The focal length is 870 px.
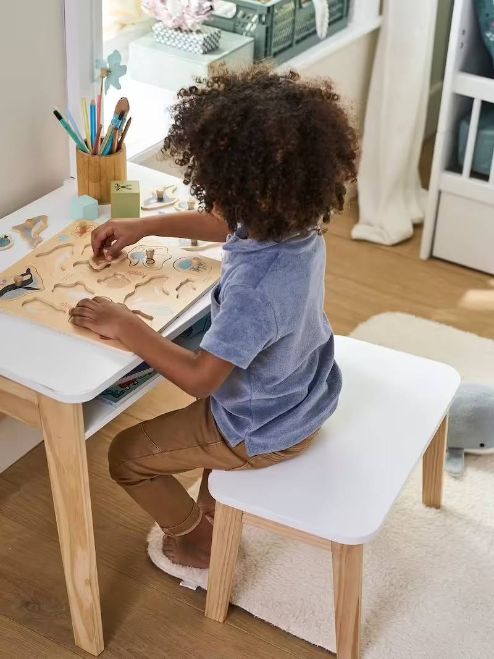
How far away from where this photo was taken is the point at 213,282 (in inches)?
55.5

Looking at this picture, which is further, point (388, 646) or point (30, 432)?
point (30, 432)

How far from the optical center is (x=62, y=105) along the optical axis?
5.58ft

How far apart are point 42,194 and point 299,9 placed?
1.16 m

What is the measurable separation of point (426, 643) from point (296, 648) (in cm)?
23

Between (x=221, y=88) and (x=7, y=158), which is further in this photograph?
(x=7, y=158)

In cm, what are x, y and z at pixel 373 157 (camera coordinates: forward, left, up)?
(274, -40, 54)

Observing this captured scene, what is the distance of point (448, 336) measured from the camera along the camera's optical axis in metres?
2.31

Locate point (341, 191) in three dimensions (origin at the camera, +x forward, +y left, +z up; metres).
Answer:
(1.25, -0.13, 0.20)

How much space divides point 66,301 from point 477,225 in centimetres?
158

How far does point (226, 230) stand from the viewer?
4.92ft

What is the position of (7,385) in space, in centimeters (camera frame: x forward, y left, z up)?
(126, 35, -8)

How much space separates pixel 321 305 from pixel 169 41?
1.24m

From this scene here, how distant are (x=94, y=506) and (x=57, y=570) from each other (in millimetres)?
175

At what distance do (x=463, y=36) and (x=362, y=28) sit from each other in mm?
398

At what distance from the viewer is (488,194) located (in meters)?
2.49

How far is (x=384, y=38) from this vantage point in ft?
8.55

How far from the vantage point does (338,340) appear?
1628 mm

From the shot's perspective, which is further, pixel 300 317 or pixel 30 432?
pixel 30 432

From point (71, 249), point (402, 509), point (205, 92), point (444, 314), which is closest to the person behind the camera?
point (205, 92)

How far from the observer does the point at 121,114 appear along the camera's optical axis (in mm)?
1586

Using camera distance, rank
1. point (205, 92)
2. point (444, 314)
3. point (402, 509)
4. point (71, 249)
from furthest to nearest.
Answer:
point (444, 314) > point (402, 509) > point (71, 249) > point (205, 92)

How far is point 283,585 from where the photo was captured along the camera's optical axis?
1.63 metres
